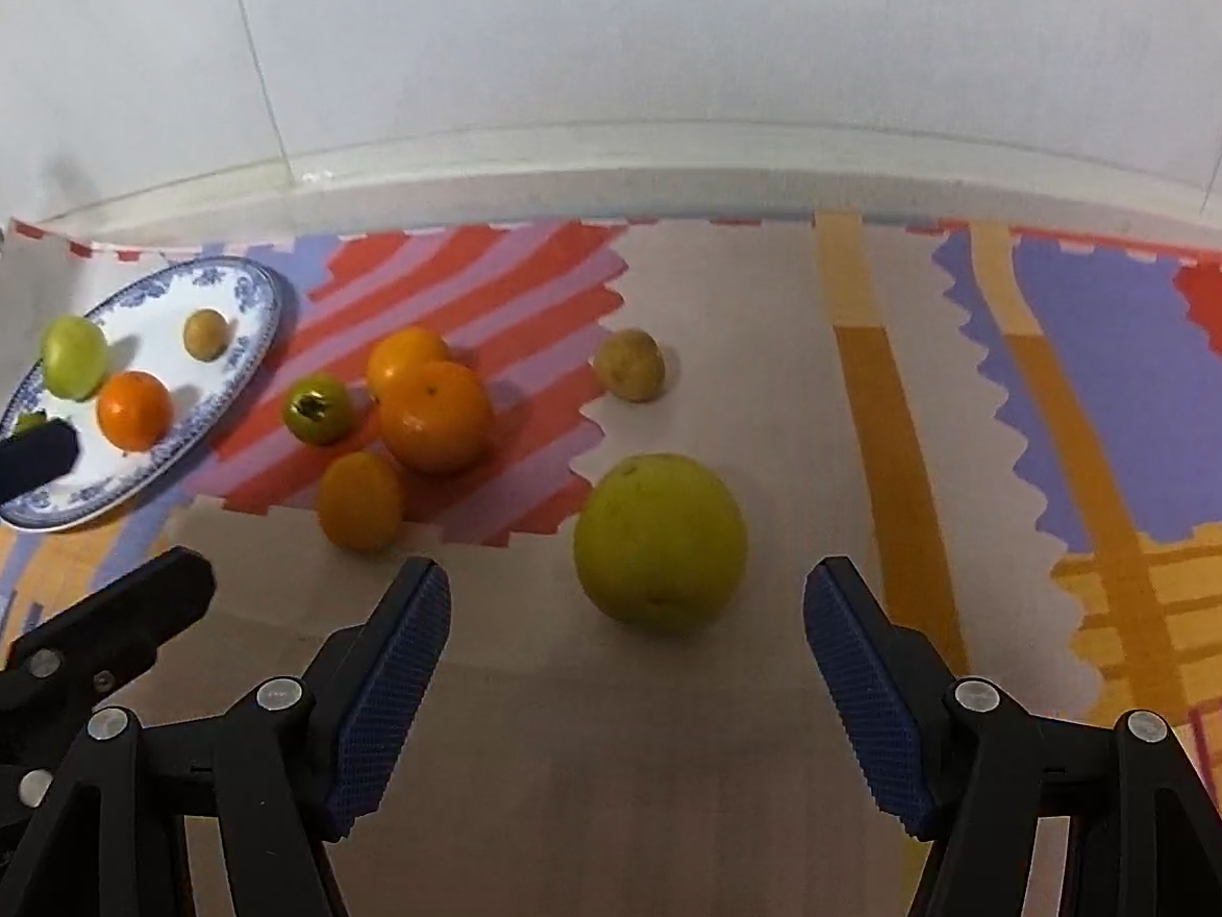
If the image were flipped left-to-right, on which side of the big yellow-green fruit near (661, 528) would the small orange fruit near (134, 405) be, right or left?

Right.

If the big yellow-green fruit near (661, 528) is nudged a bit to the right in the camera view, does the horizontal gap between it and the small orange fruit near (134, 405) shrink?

No.

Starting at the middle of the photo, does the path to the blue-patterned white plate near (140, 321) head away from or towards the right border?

Away from.

